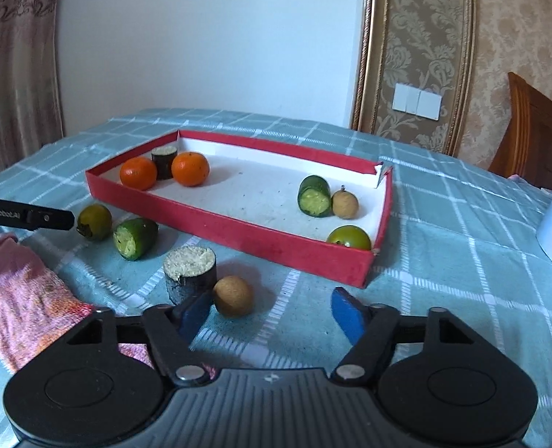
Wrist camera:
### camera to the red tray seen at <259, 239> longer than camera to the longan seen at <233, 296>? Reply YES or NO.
YES

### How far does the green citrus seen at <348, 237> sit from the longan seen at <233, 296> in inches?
4 inches

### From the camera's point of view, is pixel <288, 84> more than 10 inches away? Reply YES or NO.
YES

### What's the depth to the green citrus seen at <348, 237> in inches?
8 inches

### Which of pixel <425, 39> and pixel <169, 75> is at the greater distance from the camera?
Pixel <169, 75>

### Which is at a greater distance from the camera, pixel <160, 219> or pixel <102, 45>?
Pixel <102, 45>

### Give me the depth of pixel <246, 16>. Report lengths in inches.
28 inches

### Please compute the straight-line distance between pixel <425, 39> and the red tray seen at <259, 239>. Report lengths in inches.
34 inches

